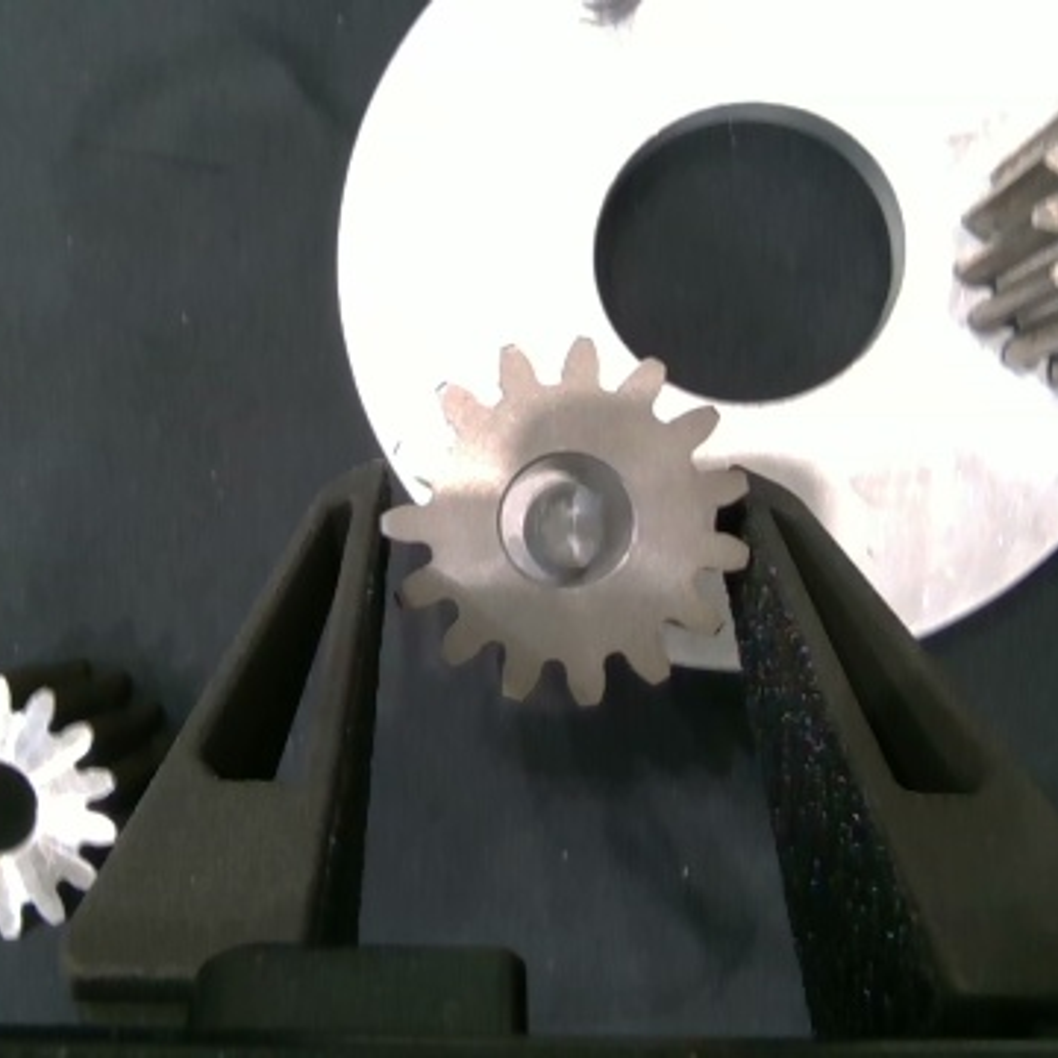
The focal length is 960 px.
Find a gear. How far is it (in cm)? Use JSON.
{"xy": [574, 542], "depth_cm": 11.0}
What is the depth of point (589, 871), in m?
0.17
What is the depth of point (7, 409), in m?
0.18
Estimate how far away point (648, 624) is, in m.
0.10
